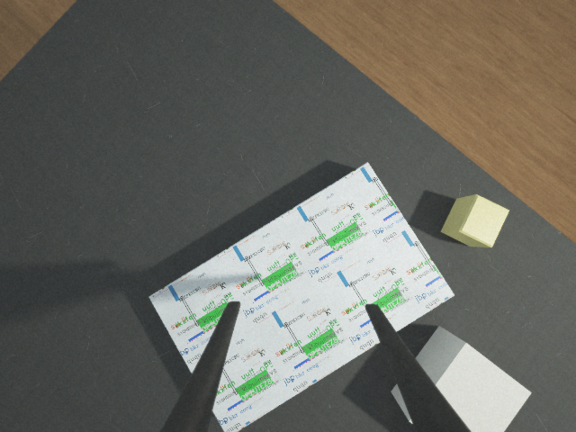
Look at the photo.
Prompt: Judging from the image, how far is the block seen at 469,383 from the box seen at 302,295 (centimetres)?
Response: Close to 12.8 centimetres.

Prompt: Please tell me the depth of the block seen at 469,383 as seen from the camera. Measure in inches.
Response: Estimated at 7.5 inches.

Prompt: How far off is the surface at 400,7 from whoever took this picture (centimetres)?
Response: The depth is 100.6 centimetres.

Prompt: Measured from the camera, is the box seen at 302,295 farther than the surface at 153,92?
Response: No

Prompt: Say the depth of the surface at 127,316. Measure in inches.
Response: Estimated at 9.2 inches.

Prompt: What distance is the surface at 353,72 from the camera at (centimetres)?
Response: The depth is 24.4 centimetres.

